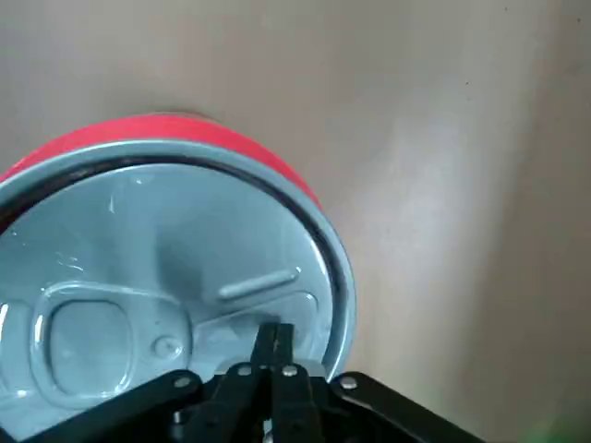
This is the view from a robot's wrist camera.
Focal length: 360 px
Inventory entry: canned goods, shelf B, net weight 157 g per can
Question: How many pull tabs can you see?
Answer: One pull tab

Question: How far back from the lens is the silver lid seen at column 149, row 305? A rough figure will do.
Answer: 14 centimetres.

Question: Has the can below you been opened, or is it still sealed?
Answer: The can is still sealed shut.

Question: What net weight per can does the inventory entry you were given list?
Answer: The entry lists a net weight of 157 g per can.

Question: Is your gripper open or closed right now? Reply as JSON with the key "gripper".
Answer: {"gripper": "closed"}

